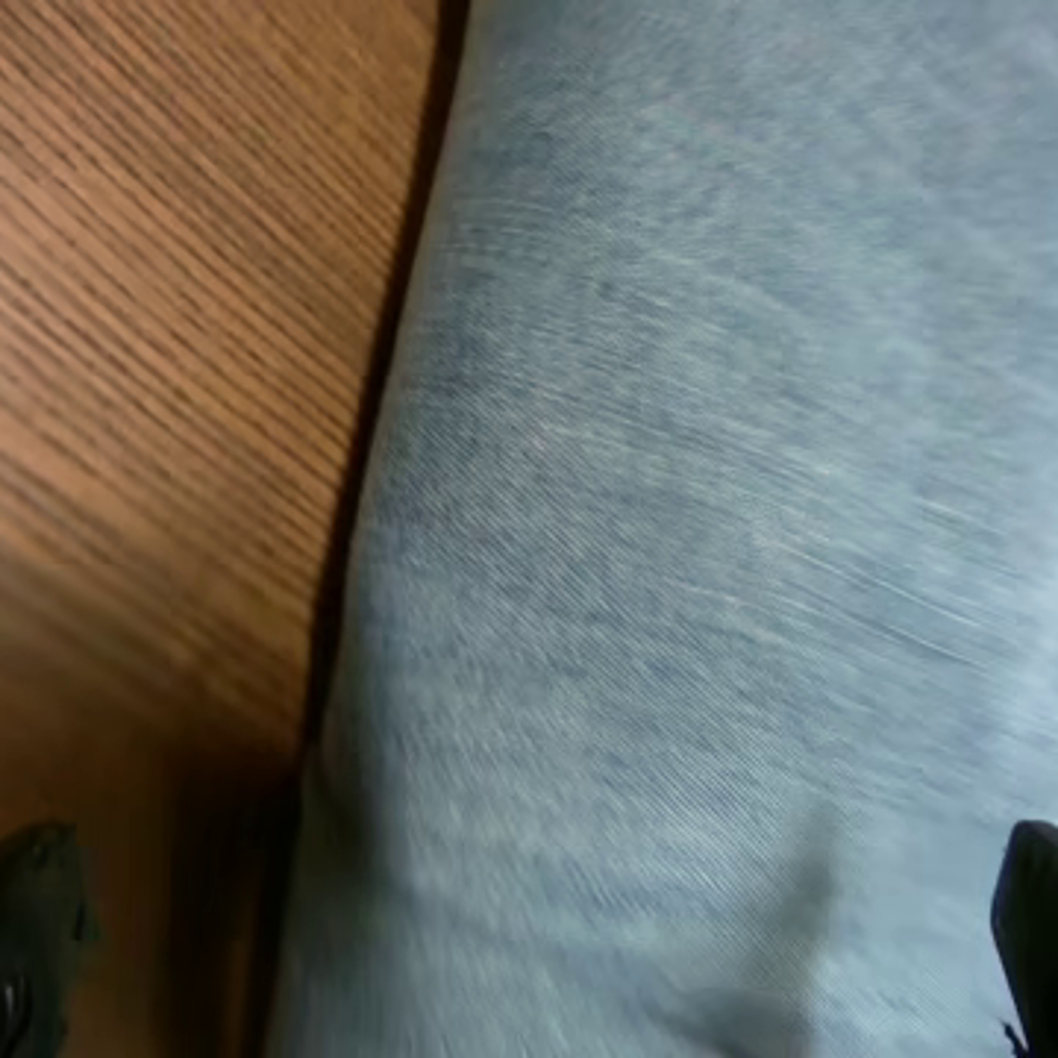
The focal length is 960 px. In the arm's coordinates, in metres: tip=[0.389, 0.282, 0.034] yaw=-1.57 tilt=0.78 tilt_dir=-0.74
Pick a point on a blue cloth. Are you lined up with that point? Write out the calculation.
Blue cloth: at (753, 650)
Going straight down, the gripper lands at: (474, 843)
Gap right in the picture ~ 0.036 m
Gap up in the picture ~ 0.021 m
Picture right, in the arm's axes = (cos(yaw), sin(yaw)) = (cos(-1.57), sin(-1.57)) = (0.001, -1.000)
Picture up, in the arm's axes = (-sin(yaw), cos(yaw)) = (1.000, 0.001)
Move = gap right * picture right + gap up * picture up = 0.036 * (0.001, -1.000) + 0.021 * (1.000, 0.001) = (0.021, -0.036) m
Target = tip + move = (0.389, 0.282) + (0.021, -0.036) = (0.410, 0.246) m
Length of the move = sqrt(0.021**2 + (-0.036)**2) = 0.042 m
Lined up (within 0.02 m)? 0.042 >= 0.02, so no
